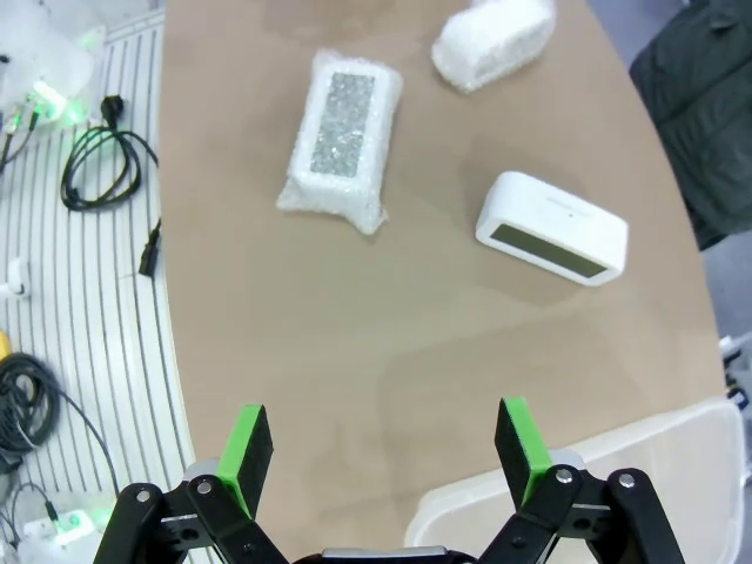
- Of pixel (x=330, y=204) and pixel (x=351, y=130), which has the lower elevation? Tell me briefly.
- The one that's lower is pixel (x=330, y=204).
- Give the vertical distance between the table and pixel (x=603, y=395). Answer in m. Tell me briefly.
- Measured up from the table, pixel (x=603, y=395) is at 0.000 metres.
